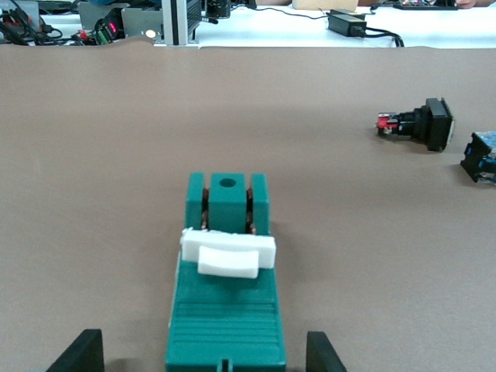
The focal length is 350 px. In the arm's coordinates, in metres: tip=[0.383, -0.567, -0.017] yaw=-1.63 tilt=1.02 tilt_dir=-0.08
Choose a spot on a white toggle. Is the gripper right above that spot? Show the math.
White toggle: at (229, 253)
Where the gripper would land: (204, 351)
Gap right in the picture ~ 0.012 m
Gap up in the picture ~ 0.009 m
Picture right, in the arm's axes = (cos(yaw), sin(yaw)) = (cos(-1.63), sin(-1.63)) = (-0.059, -0.998)
Picture up, in the arm's axes = (-sin(yaw), cos(yaw)) = (0.998, -0.059)
Move = gap right * picture right + gap up * picture up = 0.012 * (-0.059, -0.998) + 0.009 * (0.998, -0.059) = (0.008, -0.013) m
Target = tip + move = (0.383, -0.567) + (0.008, -0.013) = (0.391, -0.580) m
Length of the move = sqrt(0.008**2 + (-0.013)**2) = 0.015 m
Lined up (within 0.02 m)? 0.015 < 0.02, so yes
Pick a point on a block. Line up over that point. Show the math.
Block: at (225, 310)
Where the gripper would land: (204, 351)
Gap right in the picture ~ 0.010 m
Gap up in the picture ~ -0.005 m, ignoring height (the point only appears above the landing spot because of the viewpoint)
Picture right, in the arm's axes = (cos(yaw), sin(yaw)) = (cos(-1.63), sin(-1.63)) = (-0.059, -0.998)
Picture up, in the arm's axes = (-sin(yaw), cos(yaw)) = (0.998, -0.059)
Move = gap right * picture right + gap up * picture up = 0.010 * (-0.059, -0.998) + (-0.005) * (0.998, -0.059) = (-0.006, -0.010) m
Target = tip + move = (0.383, -0.567) + (-0.006, -0.010) = (0.377, -0.577) m
Length of the move = sqrt((-0.006)**2 + (-0.010)**2) = 0.012 m
Already lined up (within 0.02 m)? 0.012 < 0.02, so yes
